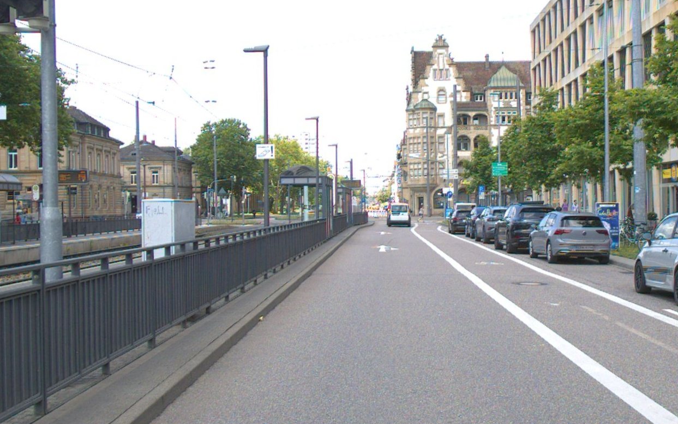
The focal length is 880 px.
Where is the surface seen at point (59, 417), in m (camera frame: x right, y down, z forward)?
(-1.86, 1.31, 6.08)

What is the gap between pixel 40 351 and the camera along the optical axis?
6.00 metres

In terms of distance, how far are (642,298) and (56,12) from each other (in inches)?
451

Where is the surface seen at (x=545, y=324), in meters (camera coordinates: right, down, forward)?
(2.76, 1.44, 11.62)

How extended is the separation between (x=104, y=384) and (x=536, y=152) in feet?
146

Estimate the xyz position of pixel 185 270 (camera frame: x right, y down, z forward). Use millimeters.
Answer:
(-1745, 631, 10222)

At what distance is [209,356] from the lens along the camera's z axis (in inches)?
340

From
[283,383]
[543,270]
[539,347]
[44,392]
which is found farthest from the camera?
[543,270]

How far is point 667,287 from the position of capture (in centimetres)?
1472

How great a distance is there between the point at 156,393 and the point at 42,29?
107 inches

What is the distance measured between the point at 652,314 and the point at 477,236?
92.7ft

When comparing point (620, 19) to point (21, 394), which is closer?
point (21, 394)

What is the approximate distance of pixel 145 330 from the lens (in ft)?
27.9

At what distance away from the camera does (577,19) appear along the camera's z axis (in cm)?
6763

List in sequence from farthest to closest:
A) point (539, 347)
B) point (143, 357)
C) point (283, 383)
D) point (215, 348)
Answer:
point (539, 347)
point (215, 348)
point (143, 357)
point (283, 383)

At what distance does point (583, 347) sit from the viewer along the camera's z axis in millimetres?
9801

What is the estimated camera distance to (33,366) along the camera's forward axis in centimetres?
580

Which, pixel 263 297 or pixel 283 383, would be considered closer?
pixel 283 383

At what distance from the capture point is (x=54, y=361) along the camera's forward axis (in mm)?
6179

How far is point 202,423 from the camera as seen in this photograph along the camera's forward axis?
20.3 ft

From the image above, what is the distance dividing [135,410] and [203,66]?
28.5 m

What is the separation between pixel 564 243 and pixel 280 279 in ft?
33.2

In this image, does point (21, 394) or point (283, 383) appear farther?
point (283, 383)
